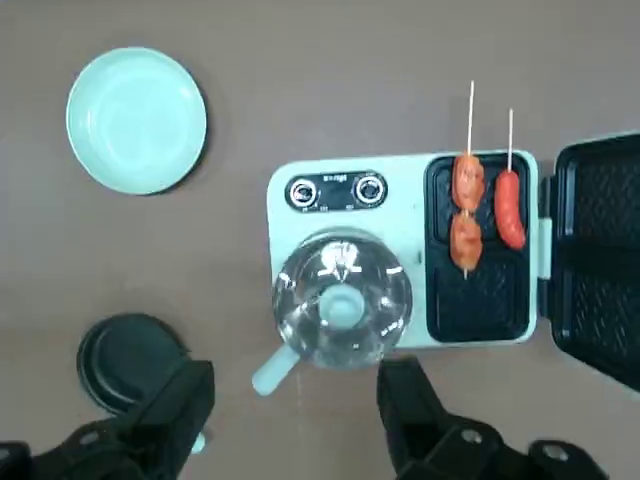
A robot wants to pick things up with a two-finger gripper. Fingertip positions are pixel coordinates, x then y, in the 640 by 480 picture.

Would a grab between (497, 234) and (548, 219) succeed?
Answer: No

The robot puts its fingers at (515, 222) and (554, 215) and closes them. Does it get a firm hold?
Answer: No

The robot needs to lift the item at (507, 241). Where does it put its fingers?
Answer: [[484, 211], [526, 207]]

